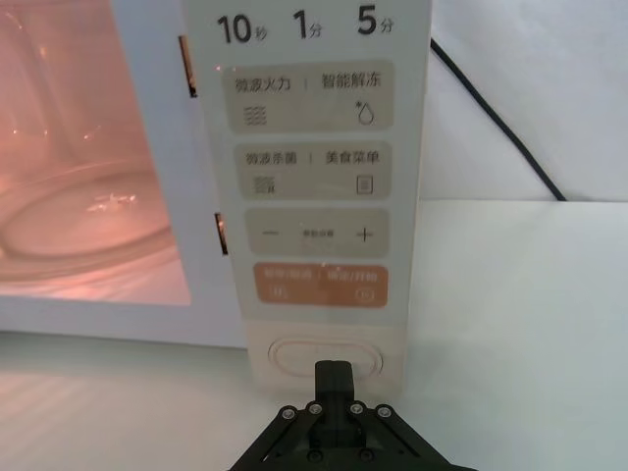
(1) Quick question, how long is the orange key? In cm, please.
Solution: 5.9
